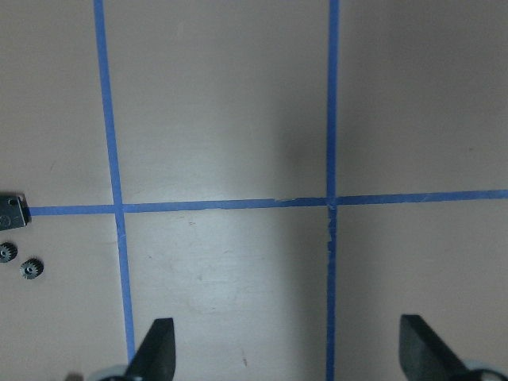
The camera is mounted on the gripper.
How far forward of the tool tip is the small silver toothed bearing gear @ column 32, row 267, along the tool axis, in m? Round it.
0.25 m
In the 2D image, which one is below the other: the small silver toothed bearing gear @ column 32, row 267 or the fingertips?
the fingertips
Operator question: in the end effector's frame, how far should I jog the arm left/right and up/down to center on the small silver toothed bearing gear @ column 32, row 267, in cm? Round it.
left by 27 cm, then down by 6 cm
